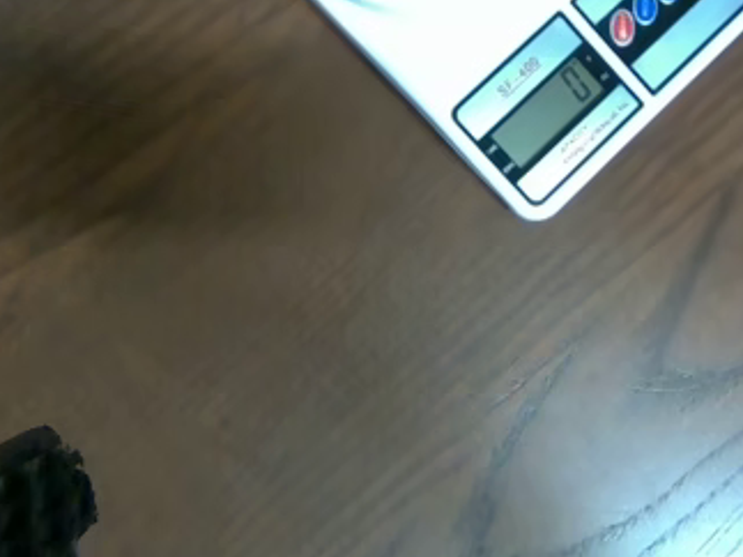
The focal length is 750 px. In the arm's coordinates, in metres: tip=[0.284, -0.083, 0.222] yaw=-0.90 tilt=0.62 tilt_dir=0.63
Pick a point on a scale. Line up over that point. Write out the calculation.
Scale: pixel (606, 67)
Spot straight below the gripper: (419, 383)
Error right in the picture ≈ 0.078 m
Error up in the picture ≈ 0.136 m
Picture right, in the arm's axes = (cos(yaw), sin(yaw)) = (cos(-0.90), sin(-0.90)) = (0.622, -0.783)
Picture up, in the arm's axes = (-sin(yaw), cos(yaw)) = (0.783, 0.622)
Move = error right · picture right + error up · picture up = 0.078 · (0.622, -0.783) + 0.136 · (0.783, 0.622) = (0.155, 0.024) m
New position = tip + move = (0.284, -0.083) + (0.155, 0.024) = (0.439, -0.059) m
Length of the move = √(0.155² + 0.024²) = 0.157 m
Lined up before the move (within 0.02 m)? 0.157 ≥ 0.02, so no
